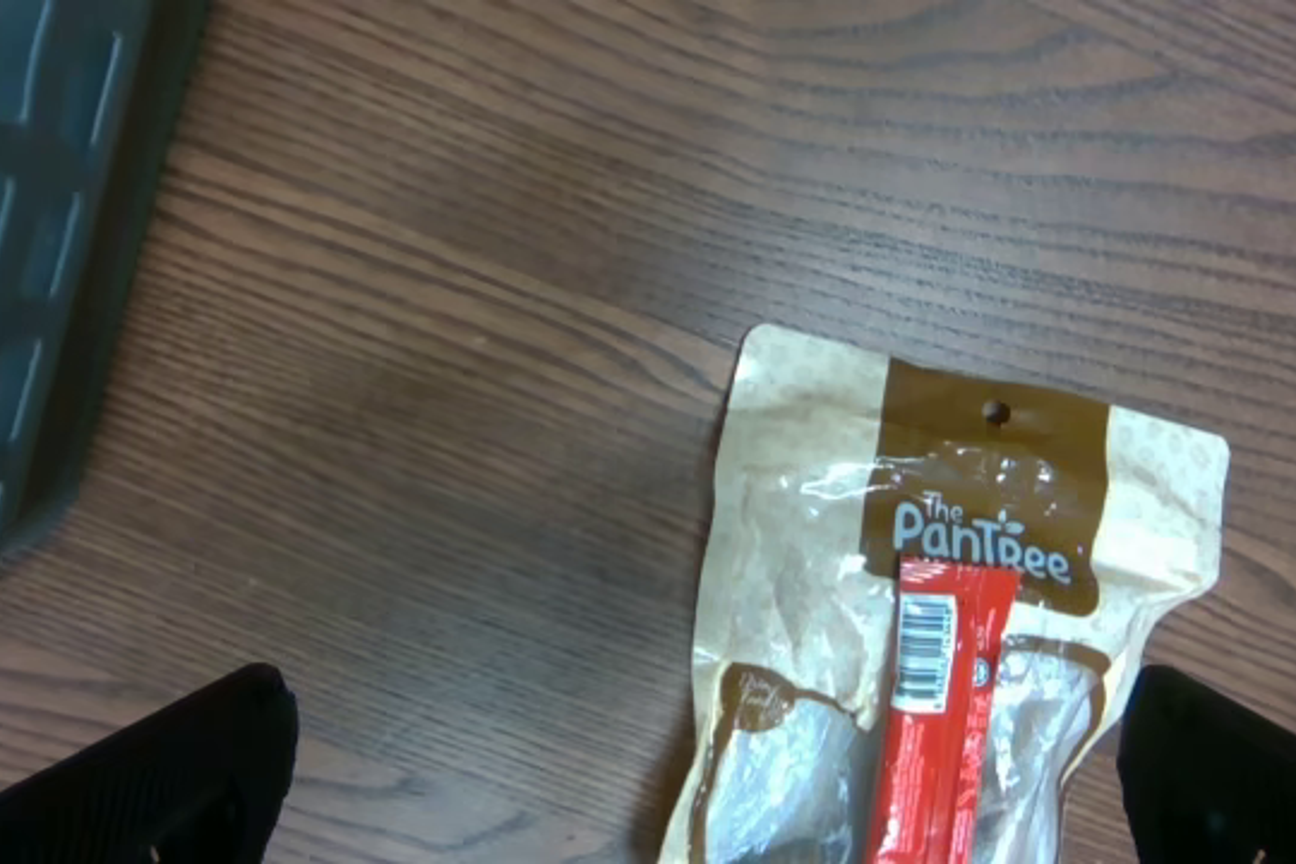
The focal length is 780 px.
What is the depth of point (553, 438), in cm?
23.5
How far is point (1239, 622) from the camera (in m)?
0.248
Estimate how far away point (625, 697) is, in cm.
24.6
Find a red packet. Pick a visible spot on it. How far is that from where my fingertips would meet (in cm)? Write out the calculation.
Where the fingertips would meet: pixel (687, 709), depth ≈ 9.5 cm
Red packet: pixel (951, 596), depth ≈ 21.3 cm
Forward = object depth − fingertip depth = 21.3 − 9.5 = 11.8 cm
Right of the fingertips ≈ 7.1 cm
Down from the fingertips ≈ 1.1 cm
Distance = √(forward² + right² + down²) = √(11.8² + 7.1² + 1.1²) = 13.8 cm
